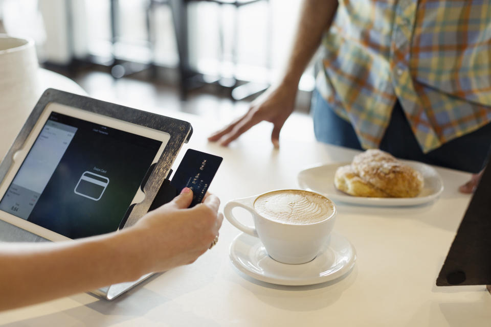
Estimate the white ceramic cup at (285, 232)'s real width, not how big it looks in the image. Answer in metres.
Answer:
0.083m
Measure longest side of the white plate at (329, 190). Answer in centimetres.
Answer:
21.4cm
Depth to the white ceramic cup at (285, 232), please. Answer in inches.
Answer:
31.3in
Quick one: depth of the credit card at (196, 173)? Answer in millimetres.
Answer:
798mm
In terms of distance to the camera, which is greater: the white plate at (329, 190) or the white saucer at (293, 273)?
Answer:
the white plate
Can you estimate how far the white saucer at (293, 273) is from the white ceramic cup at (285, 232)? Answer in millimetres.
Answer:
54mm
